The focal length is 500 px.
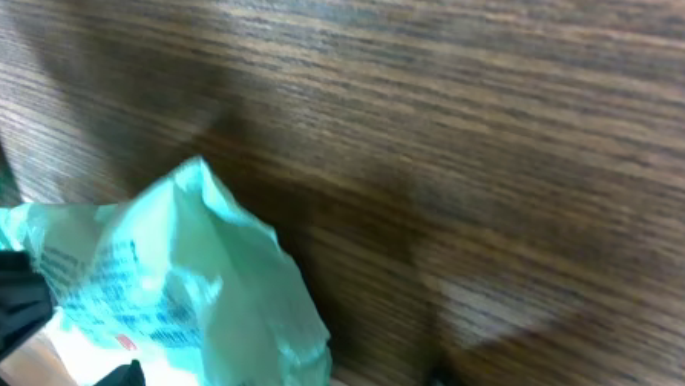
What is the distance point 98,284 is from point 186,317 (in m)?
0.029

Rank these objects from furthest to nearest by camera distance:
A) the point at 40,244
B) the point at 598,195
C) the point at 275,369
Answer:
1. the point at 40,244
2. the point at 275,369
3. the point at 598,195

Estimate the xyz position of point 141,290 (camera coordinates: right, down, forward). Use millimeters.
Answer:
(-39, 19, 93)

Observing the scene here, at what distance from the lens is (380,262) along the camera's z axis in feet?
0.297

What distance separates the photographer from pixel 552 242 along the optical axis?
0.072 metres

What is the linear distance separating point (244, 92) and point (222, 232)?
0.025 m

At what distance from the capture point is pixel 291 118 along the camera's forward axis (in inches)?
3.38

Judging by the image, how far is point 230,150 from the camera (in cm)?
9.8

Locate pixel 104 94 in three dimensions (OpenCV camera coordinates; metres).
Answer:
(-0.056, -0.023, 0.111)

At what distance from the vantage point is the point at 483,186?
7.4 centimetres

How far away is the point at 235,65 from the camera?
0.285 feet

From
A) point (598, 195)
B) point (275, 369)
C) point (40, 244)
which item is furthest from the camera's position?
point (40, 244)

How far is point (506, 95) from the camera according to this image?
0.066 metres

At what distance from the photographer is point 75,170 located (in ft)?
0.442

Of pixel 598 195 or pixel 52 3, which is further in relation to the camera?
pixel 52 3

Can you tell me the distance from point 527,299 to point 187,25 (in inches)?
2.90

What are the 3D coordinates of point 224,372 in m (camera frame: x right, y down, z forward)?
(-0.021, 0.032, 0.085)

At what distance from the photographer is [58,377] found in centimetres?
24.7

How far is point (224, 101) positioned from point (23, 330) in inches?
3.71

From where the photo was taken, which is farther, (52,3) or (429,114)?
(52,3)

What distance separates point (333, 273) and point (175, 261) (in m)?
0.031

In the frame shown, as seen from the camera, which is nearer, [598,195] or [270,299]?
[598,195]

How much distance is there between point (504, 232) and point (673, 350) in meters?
0.026
